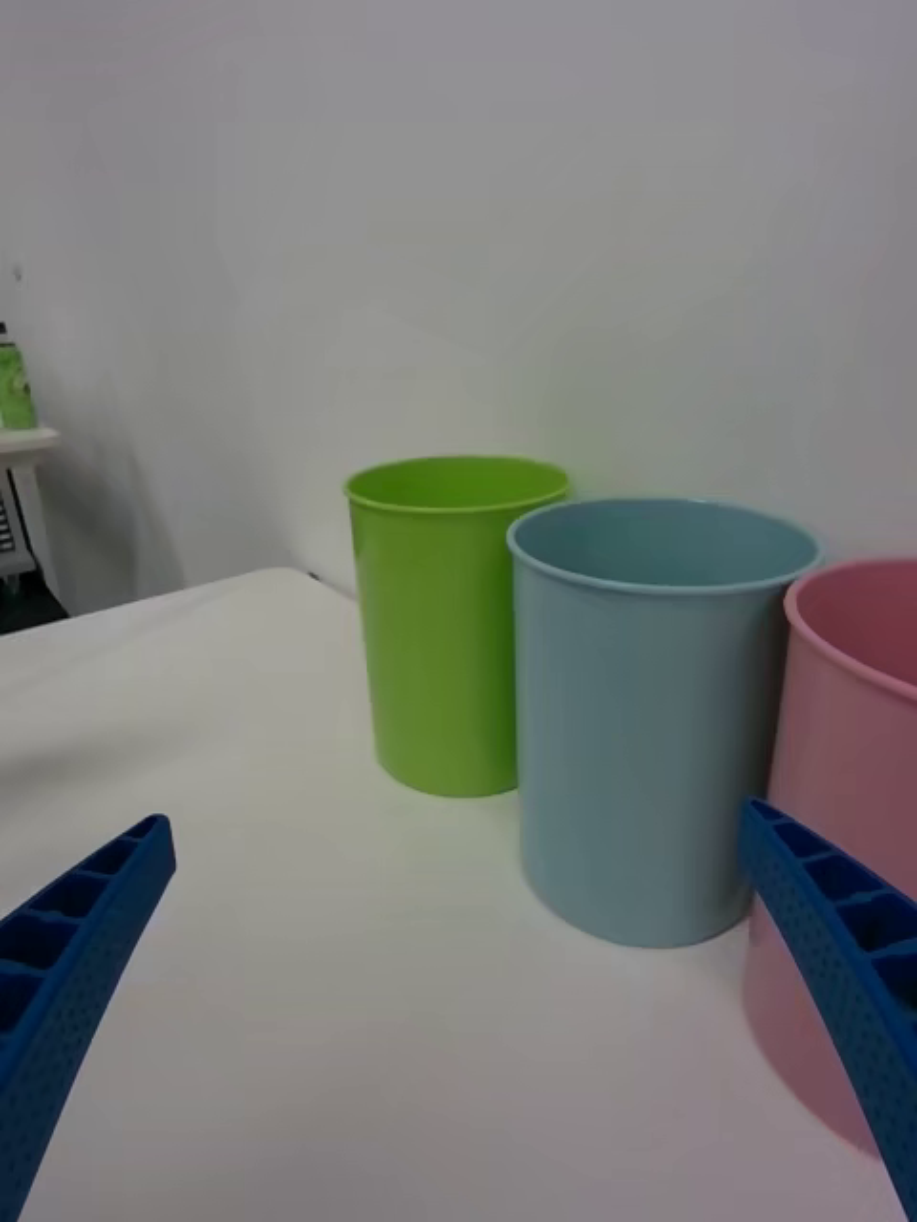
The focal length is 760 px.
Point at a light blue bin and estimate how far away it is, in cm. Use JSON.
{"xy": [648, 676], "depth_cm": 35.2}
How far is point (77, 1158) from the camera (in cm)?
32.7
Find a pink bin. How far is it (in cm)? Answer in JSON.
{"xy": [845, 749], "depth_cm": 27.3}
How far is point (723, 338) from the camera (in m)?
0.450
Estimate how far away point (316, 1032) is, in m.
0.381
